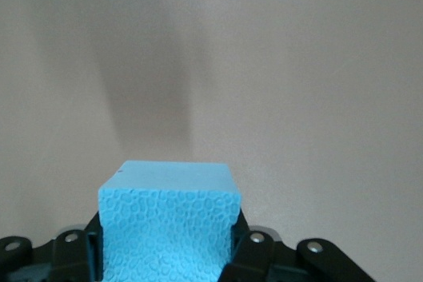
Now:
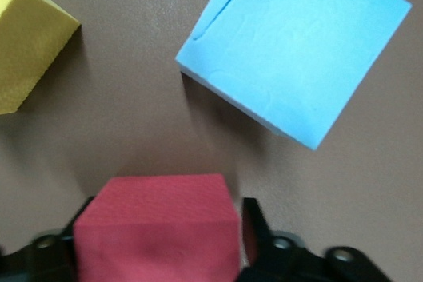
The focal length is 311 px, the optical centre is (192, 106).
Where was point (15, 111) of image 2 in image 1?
out of view
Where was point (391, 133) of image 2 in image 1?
out of view
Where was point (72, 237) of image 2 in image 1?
on the gripper
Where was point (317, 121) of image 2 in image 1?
out of view
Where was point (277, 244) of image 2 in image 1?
on the gripper
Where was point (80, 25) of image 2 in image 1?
out of view
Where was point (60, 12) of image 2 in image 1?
out of view
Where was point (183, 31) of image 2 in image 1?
out of view
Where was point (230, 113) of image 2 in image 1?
out of view
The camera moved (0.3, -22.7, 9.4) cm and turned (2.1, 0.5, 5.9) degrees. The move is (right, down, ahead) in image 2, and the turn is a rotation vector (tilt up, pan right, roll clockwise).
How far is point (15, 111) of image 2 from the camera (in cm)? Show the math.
Match in image 1: out of view, so can't triangulate
Depth ≈ 16.6 cm
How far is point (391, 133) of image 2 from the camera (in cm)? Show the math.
Match in image 1: out of view, so can't triangulate
Depth ≈ 16.9 cm
